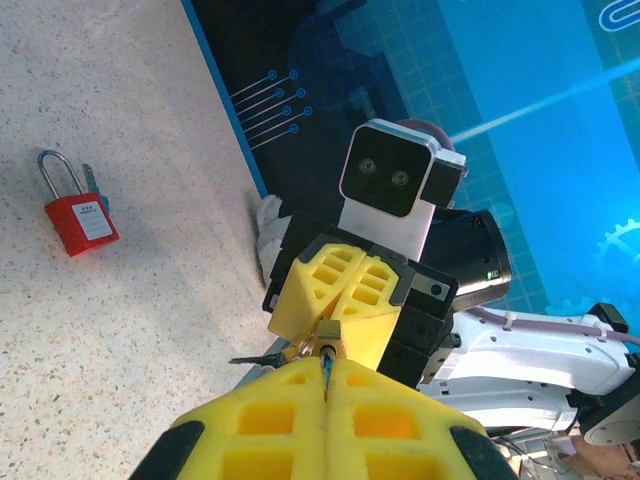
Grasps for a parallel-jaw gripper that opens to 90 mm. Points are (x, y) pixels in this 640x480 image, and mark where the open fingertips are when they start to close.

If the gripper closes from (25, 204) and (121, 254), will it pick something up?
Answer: Yes

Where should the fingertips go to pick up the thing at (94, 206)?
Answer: [[60, 189], [97, 262]]

